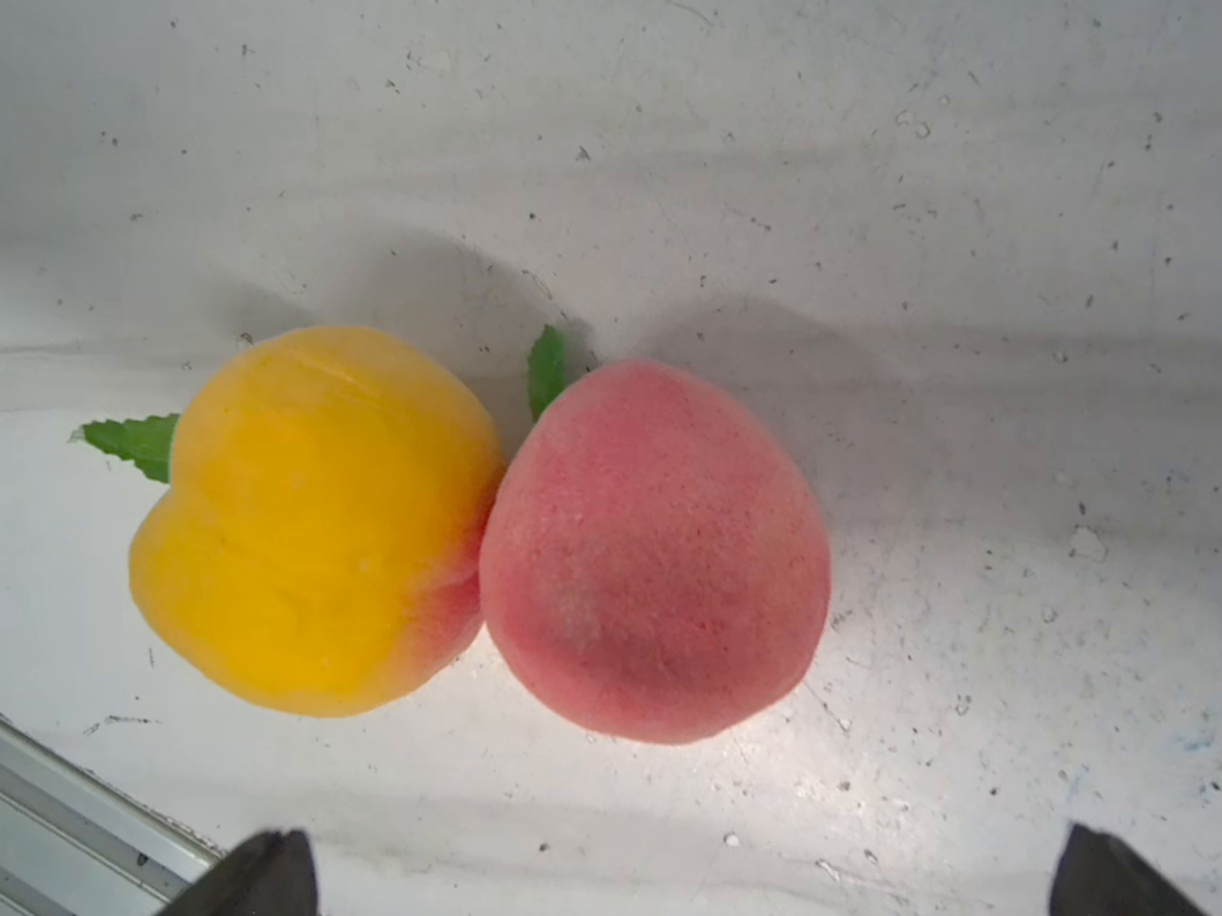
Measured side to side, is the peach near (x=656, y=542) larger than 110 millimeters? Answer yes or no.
no
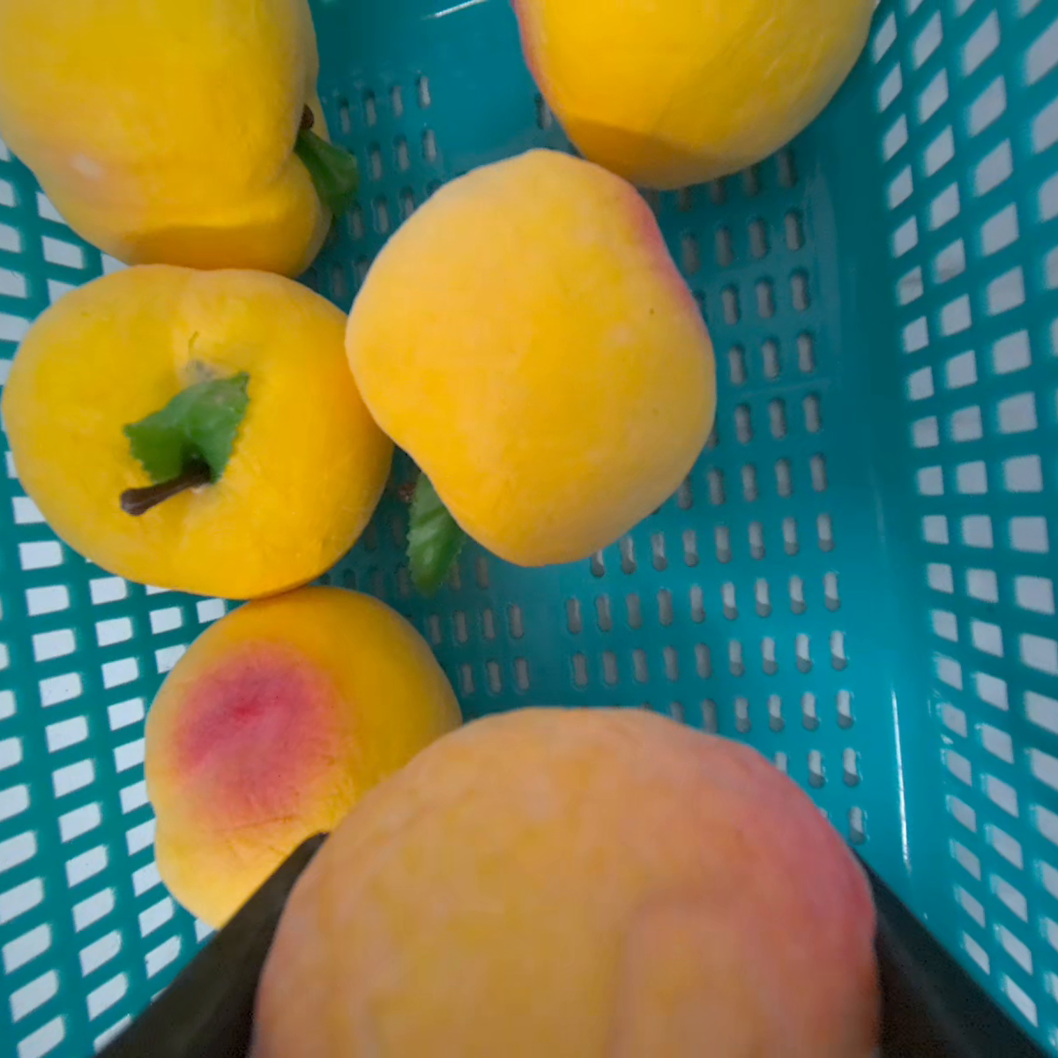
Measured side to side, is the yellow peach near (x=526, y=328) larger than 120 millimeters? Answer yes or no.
no
